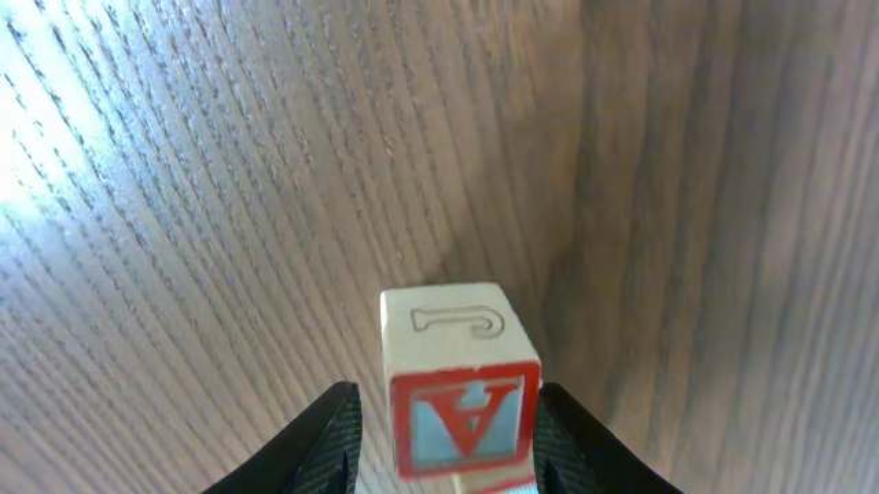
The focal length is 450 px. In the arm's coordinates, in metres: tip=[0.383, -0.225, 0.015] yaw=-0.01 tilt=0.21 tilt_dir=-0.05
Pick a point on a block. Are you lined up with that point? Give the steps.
Block: pixel (462, 362)
Where the gripper would land: (438, 405)
Offset right in the image ≈ 0.004 m
Offset up in the image ≈ 0.014 m
Image right, in the arm's axes = (cos(yaw), sin(yaw)) = (cos(-0.01), sin(-0.01)) = (1.000, -0.010)
Image up, in the arm's axes = (-sin(yaw), cos(yaw)) = (0.010, 1.000)
Move = offset right · image right + offset up · image up = 0.004 · (1.000, -0.010) + 0.014 · (0.010, 1.000) = (0.004, 0.014) m
New position = tip + move = (0.383, -0.225) + (0.004, 0.014) = (0.387, -0.211) m
Length of the move = √(0.004² + 0.014²) = 0.015 m
Lined up (within 0.02 m)? 0.015 < 0.02, so yes
